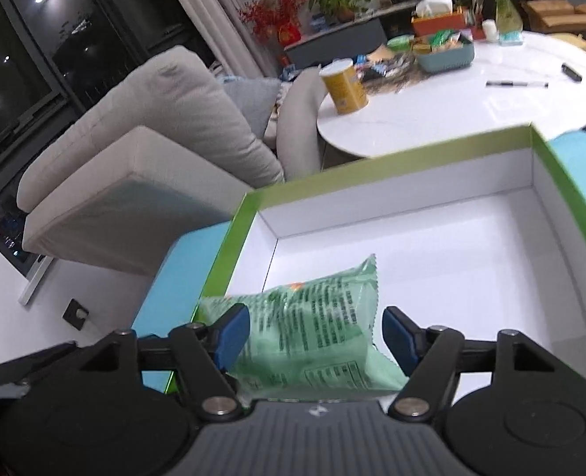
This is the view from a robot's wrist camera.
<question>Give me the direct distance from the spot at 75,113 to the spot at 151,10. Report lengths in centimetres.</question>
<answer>The distance is about 99.8 centimetres.</answer>
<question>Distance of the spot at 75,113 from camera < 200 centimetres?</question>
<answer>Yep</answer>
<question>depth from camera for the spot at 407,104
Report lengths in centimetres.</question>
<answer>It's roughly 64.4 centimetres from the lens.</answer>
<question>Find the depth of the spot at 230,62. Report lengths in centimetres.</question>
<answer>Depth: 191.5 centimetres.</answer>
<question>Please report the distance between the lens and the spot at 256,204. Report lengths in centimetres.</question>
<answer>I'd say 32.3 centimetres.</answer>
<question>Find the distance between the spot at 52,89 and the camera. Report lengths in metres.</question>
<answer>Roughly 0.963 metres.</answer>
